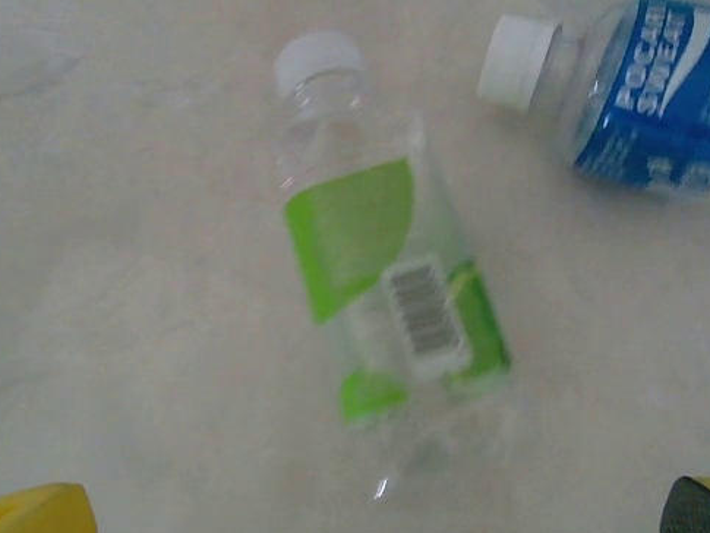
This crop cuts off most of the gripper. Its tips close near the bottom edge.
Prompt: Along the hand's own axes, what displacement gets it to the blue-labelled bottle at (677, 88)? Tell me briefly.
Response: 94 mm right, 52 mm up and 120 mm forward.

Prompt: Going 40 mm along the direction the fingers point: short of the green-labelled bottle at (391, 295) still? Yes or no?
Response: Yes

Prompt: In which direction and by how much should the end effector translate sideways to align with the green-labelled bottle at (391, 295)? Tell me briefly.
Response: 5 mm right, approximately.

